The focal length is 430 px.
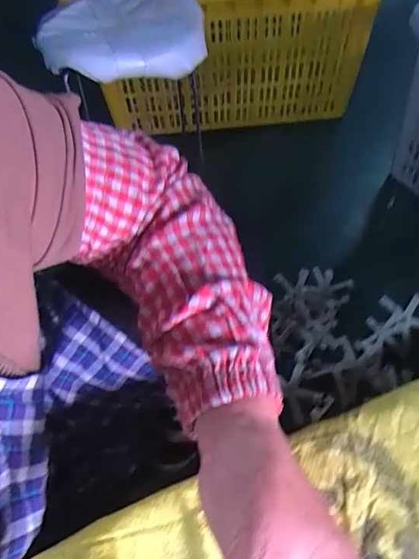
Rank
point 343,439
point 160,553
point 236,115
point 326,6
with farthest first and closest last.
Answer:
1. point 236,115
2. point 326,6
3. point 343,439
4. point 160,553

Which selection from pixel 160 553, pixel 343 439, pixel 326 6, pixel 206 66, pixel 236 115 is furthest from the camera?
pixel 236 115

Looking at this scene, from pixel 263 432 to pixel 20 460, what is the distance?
0.164 m

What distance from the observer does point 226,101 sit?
47.46 inches

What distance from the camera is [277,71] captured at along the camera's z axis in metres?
1.126

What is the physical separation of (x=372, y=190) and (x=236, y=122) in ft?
1.412

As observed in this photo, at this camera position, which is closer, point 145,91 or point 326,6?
point 326,6

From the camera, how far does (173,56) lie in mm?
692

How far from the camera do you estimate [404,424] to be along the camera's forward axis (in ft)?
1.196

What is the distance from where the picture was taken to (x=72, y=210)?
27.4cm

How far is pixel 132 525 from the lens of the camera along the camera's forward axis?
12.95 inches

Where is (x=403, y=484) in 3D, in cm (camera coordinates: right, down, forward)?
(15.3, 16.2, 34.4)

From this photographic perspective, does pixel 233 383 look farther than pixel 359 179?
No

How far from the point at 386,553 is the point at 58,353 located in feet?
1.061

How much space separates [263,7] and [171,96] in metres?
0.327

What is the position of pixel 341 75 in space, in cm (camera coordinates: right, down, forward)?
(36.3, -55.9, 117.0)

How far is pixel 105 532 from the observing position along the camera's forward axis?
0.327 metres

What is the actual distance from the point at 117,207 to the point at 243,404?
15.7 centimetres

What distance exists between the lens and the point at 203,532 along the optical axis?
32.7 centimetres

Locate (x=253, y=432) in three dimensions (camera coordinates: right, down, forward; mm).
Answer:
(24, 82, 232)

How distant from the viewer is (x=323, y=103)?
1188 millimetres

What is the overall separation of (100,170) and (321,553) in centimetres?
25.2

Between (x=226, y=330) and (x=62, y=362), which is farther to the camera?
(x=62, y=362)
